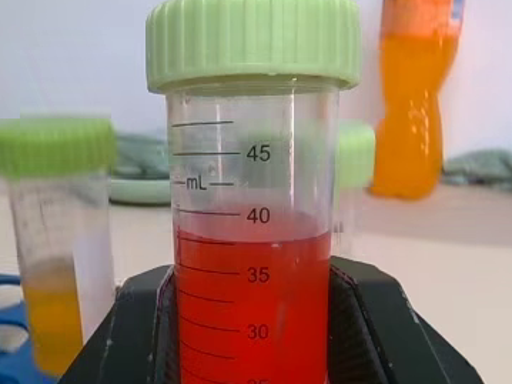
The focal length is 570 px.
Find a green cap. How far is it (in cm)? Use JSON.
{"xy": [280, 32], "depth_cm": 7.5}
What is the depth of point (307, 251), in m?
0.088
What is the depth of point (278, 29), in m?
0.075
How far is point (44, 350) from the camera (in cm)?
17.9
